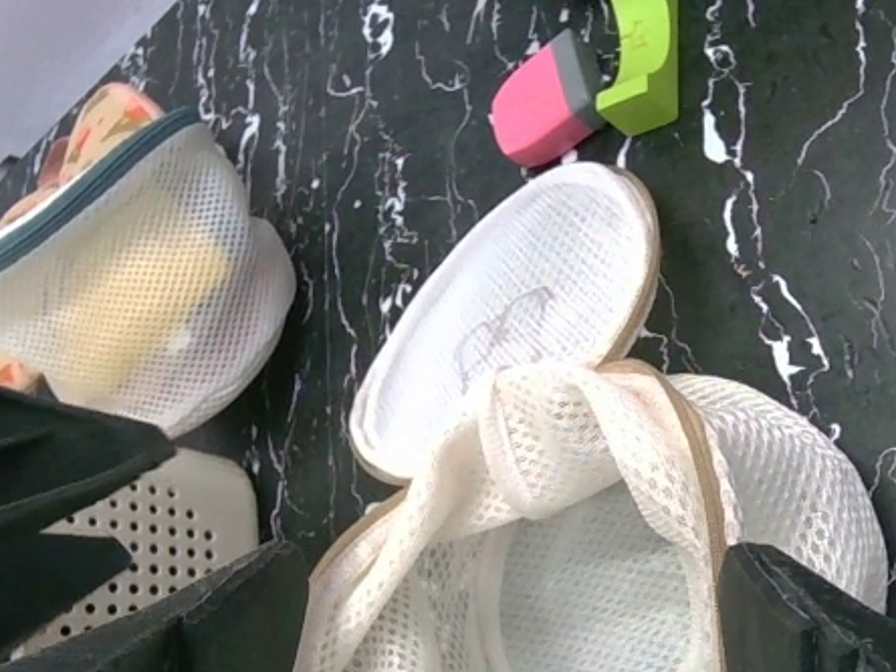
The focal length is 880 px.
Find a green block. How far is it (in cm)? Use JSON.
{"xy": [636, 101], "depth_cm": 35.3}
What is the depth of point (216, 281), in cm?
45.7
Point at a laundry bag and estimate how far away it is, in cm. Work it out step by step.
Position in the image: (126, 289)
Endpoints: (60, 191), (217, 411)
Size in pixels = √((217 − 60)² + (411 − 191)²) = 270 px
Physical size ≈ 12.8 cm
Depth = focal length × physical size ÷ size in pixels = 880 × 12.8 ÷ 270 = 41.7 cm
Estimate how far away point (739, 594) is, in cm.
13.4
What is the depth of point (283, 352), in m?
0.514
